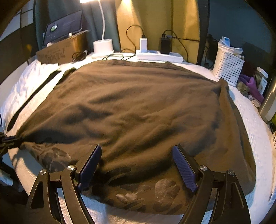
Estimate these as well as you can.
1. Depth estimate for the dark olive garment located at (138,110), please.
Options: 91.1 cm | 51.9 cm | 16.8 cm | 29.5 cm
16.8 cm
2. What's the length of the vector from the white power strip located at (159,56) to point (223,96)?
Options: 12.7 cm | 27.4 cm
27.4 cm
3. Now find how far point (118,32) is from the dark olive garment located at (138,110).
Options: 94.8 cm | 43.5 cm | 206.4 cm
43.5 cm
4. Which of these two is further from the camera: point (181,101), point (74,46)?
Options: point (74,46) | point (181,101)
point (74,46)
5. Would you say point (98,91) is behind the white power strip located at (159,56), depth-wise, from the camera's view?
Options: Yes | No
No
6. How far does point (59,46) lie from the point of view of this shot?
Options: 31.0 cm | 19.1 cm | 11.8 cm | 50.3 cm
31.0 cm
